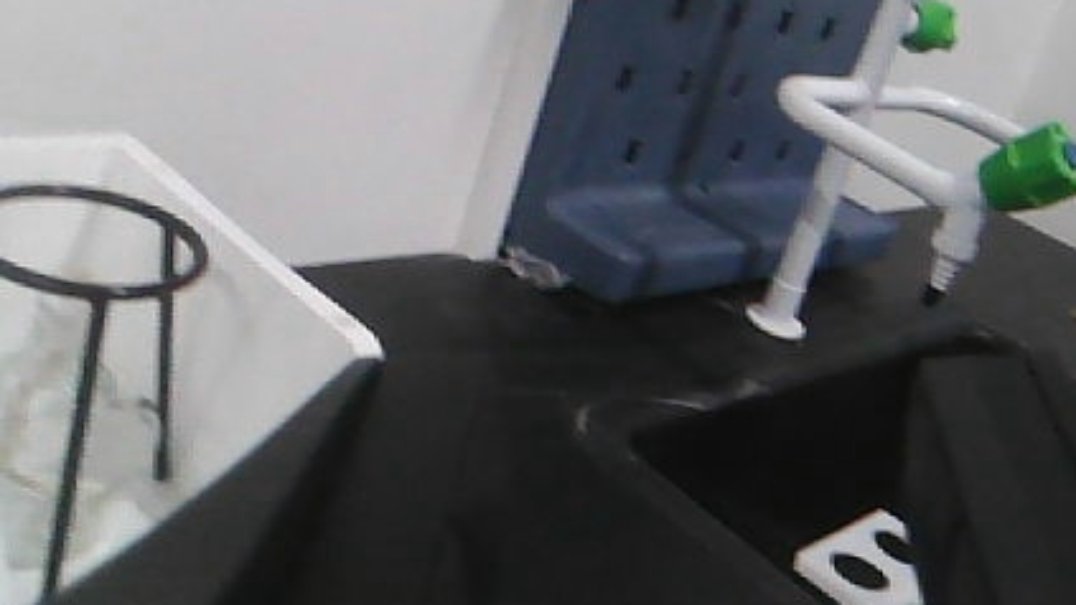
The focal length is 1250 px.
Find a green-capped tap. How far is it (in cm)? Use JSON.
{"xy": [1028, 174], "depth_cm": 66.7}
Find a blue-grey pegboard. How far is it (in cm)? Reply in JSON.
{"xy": [667, 174], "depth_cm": 96.2}
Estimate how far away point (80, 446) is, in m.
0.407
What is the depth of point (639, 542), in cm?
60.7
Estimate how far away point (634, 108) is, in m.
0.895
